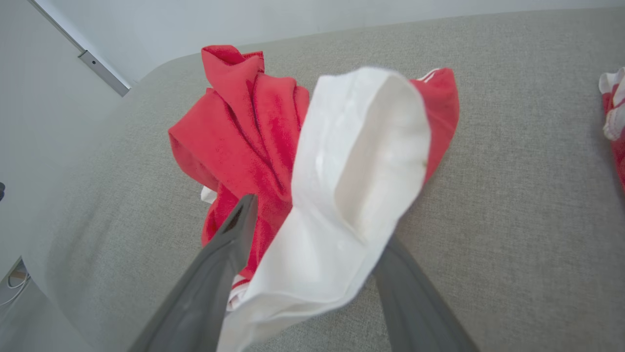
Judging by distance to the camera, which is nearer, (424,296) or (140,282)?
(424,296)

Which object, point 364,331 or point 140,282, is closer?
point 364,331

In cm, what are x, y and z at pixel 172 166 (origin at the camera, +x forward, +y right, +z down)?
(26.0, -15.1, -0.9)

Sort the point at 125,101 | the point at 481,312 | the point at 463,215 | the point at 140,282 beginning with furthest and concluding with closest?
the point at 125,101 → the point at 140,282 → the point at 463,215 → the point at 481,312

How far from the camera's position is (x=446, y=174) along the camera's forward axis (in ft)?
0.517

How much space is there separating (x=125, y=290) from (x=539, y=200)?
1.064ft

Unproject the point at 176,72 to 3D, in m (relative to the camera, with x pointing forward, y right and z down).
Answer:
(0.439, -0.250, -0.191)

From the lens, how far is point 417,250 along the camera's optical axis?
0.462 feet

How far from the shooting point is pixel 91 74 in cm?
85.9

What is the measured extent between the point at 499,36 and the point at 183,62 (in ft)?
1.653

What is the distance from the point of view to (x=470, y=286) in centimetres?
12.5

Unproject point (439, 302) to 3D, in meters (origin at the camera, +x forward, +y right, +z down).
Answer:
(0.060, 0.033, 0.032)

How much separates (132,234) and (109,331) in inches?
3.38

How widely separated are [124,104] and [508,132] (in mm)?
579

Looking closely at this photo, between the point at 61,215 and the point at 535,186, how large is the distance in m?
0.516

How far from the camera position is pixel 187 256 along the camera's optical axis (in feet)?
0.653

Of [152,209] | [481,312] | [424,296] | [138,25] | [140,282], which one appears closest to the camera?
[424,296]

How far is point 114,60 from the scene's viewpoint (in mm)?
881

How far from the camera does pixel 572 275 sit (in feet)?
0.368

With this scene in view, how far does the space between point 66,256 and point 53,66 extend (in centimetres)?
90.1

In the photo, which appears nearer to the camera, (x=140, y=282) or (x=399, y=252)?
(x=399, y=252)

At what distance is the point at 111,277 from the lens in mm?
226

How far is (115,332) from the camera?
0.659 ft
